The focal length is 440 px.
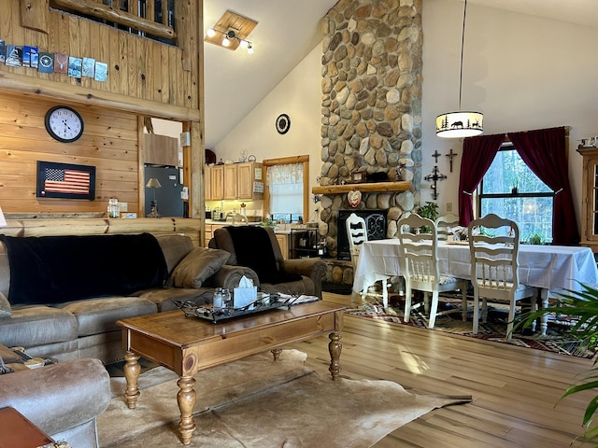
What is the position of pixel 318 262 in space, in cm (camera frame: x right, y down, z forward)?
(20, 40, 455)

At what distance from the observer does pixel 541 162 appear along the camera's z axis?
18.2 feet

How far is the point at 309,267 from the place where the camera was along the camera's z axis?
14.8 feet

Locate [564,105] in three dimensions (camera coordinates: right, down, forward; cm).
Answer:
(330, -148, 543)

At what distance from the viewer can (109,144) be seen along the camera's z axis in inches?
209

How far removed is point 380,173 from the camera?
21.7 ft

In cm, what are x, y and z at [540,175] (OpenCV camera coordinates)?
(307, -61, 555)

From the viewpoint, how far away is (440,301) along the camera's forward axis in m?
5.47

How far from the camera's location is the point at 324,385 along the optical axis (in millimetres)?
2863

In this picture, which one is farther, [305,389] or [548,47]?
[548,47]

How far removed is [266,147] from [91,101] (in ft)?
16.5

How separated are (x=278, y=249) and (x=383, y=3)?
448 cm

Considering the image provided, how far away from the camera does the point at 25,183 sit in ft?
15.5

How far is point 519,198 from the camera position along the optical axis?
594cm

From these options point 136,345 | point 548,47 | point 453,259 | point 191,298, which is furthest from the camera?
point 548,47

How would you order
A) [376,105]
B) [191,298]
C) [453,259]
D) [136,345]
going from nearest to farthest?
[136,345] < [191,298] < [453,259] < [376,105]

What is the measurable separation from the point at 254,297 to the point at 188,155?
2.45 metres

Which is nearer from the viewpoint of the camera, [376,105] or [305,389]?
[305,389]

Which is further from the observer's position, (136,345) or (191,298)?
(191,298)

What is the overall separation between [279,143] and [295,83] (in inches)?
45.4

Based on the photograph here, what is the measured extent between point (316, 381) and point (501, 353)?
1.65 meters

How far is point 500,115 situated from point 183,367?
552 cm

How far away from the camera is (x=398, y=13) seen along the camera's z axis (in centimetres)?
661
